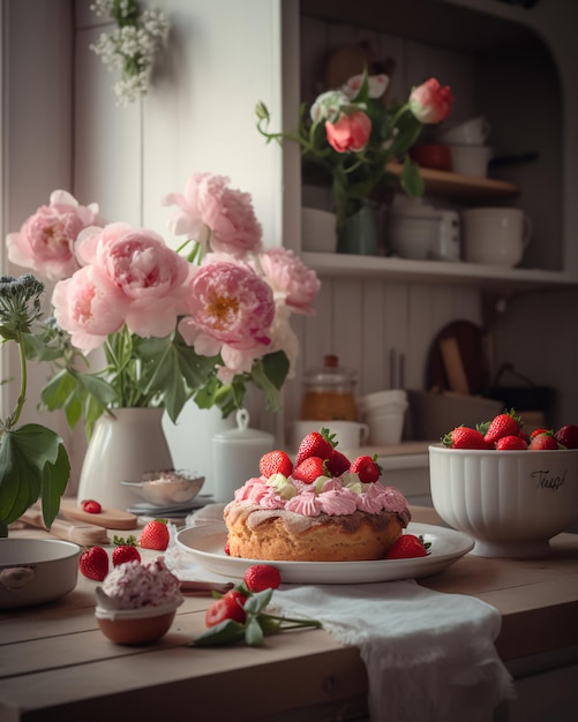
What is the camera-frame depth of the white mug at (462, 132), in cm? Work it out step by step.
Edges: (442, 141), (490, 125)
Real size parallel to the image plane: about 12.5 cm
Size in the image = sqrt((490 - 442)^2 + (141 - 125)^2) = 51 px
Focal length: about 1040 px
Depth = focal length * real size / size in the image = 1040 * 12.5 / 51 = 254.9 cm
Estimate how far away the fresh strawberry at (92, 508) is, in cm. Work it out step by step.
Edges: (80, 507), (101, 507)
Real size parallel to the image plane: about 3.2 cm
Size in the image = 101 - 80 = 21 px
Depth = focal length * real size / size in the image = 1040 * 3.2 / 21 = 158.5 cm
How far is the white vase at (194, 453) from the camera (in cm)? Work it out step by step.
Edges: (232, 416), (207, 493)
Real size parallel to the image plane: about 16.7 cm
Size in the image = sqrt((232 - 207)^2 + (493 - 416)^2) = 81 px
Depth = focal length * real size / size in the image = 1040 * 16.7 / 81 = 214.4 cm
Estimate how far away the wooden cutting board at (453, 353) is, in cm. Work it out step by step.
Edges: (458, 320), (458, 392)
Real size parallel to the image plane: about 18.6 cm
Size in the image = 392 - 320 = 72 px
Depth = focal length * real size / size in the image = 1040 * 18.6 / 72 = 268.7 cm
